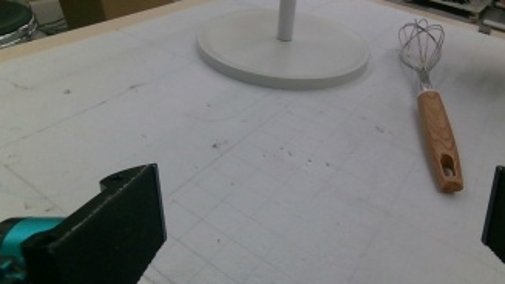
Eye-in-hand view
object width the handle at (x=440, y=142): 2.1 cm.
